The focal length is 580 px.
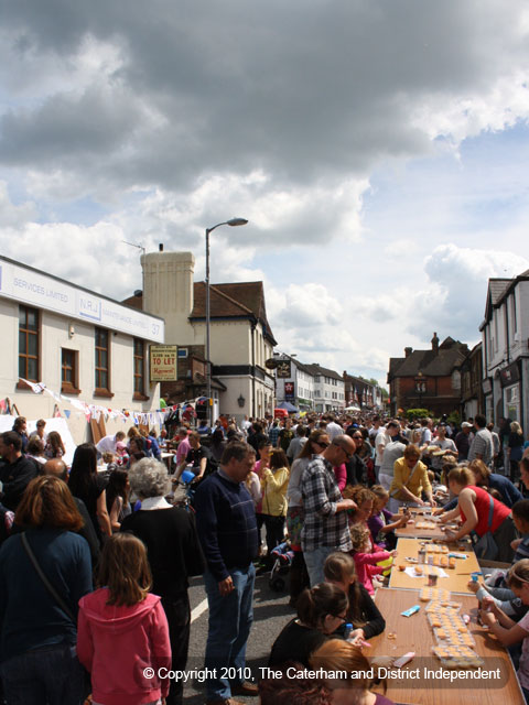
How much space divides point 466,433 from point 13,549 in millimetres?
14351

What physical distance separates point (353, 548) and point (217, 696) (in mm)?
1792

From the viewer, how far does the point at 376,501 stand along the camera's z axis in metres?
6.71

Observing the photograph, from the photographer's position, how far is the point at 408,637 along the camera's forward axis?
156 inches

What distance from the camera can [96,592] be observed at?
316cm

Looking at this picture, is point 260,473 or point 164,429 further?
point 164,429

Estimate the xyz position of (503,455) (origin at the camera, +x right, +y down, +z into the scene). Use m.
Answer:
(8.48, 3.66, 20.48)

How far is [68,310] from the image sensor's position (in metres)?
20.0

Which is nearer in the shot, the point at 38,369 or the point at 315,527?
the point at 315,527

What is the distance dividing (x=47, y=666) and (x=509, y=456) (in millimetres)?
14414

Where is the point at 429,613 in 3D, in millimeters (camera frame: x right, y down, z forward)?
(1255, 1985, 4391)

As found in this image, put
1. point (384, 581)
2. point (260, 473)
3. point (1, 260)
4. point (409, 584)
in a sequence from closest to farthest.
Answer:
1. point (409, 584)
2. point (384, 581)
3. point (260, 473)
4. point (1, 260)

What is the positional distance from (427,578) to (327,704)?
3471mm

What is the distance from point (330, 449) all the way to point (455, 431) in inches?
1132

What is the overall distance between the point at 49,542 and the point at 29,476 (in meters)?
2.98

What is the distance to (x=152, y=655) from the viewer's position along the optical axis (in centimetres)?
317

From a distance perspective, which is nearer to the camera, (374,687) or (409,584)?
(374,687)

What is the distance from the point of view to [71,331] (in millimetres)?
20234

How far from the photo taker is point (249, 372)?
45.2 meters

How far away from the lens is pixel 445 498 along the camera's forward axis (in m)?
10.3

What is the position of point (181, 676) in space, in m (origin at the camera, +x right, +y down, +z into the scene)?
(-0.55, 2.13, 3.79)

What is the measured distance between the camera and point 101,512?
18.6 feet

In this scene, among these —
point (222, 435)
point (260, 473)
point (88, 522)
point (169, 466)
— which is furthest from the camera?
point (169, 466)
